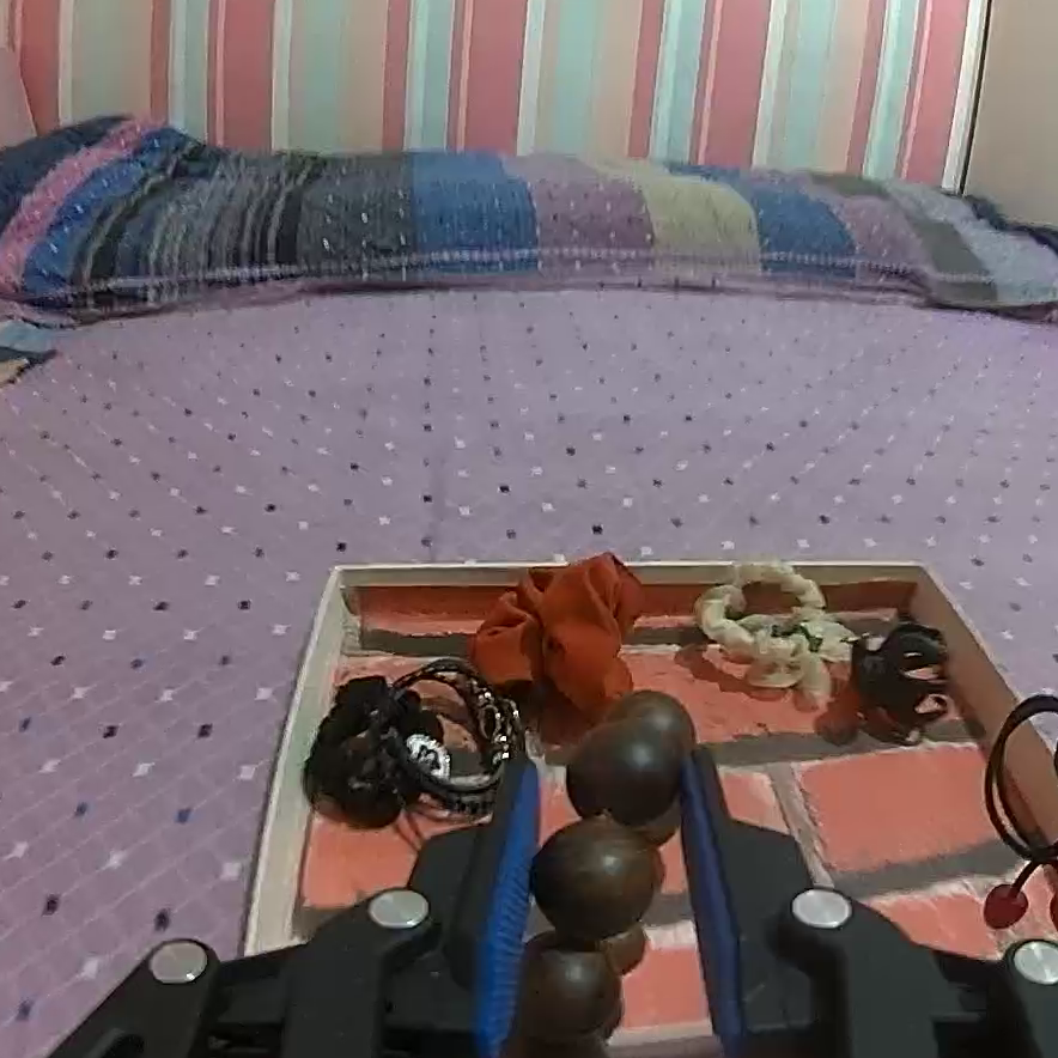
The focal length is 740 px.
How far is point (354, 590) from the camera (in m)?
0.370
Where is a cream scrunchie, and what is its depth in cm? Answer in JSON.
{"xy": [772, 625], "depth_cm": 38.1}
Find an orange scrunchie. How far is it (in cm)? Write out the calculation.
Location: (569, 631)
Edges: (545, 682), (587, 560)
Apparent span = √((587 - 545)² + (682 - 560)²) = 129 px
Physical span ≈ 5.7 cm
Distance = focal length · physical span / apparent span = 740 · 5.7 / 129 = 32.7 cm
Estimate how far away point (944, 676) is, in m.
0.371
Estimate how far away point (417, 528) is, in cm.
45.7
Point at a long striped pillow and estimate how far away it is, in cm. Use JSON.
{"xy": [485, 224], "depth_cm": 90.6}
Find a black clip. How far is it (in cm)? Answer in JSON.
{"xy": [904, 679], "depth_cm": 32.7}
